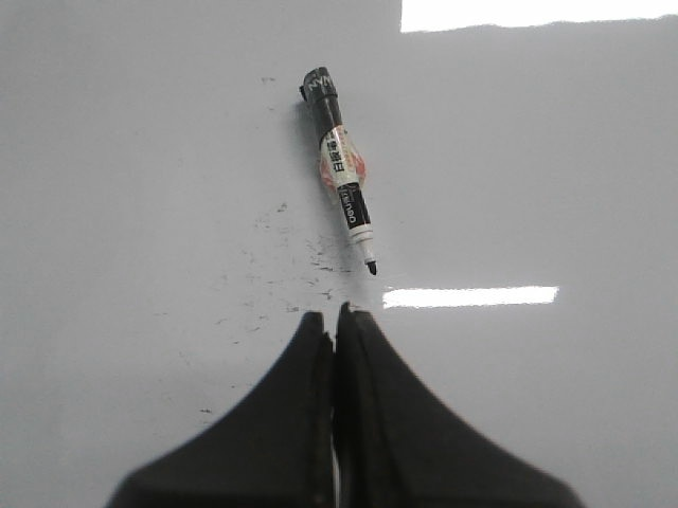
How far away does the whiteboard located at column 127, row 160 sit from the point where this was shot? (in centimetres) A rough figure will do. ~36 cm
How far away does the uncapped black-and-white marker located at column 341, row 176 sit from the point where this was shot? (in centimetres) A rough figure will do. ~32 cm
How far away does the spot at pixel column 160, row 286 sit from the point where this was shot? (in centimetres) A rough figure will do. ~34 cm
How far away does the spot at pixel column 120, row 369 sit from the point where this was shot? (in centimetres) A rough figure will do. ~33 cm
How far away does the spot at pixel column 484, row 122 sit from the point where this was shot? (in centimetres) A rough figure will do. ~35 cm
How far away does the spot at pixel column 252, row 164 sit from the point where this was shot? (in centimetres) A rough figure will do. ~35 cm
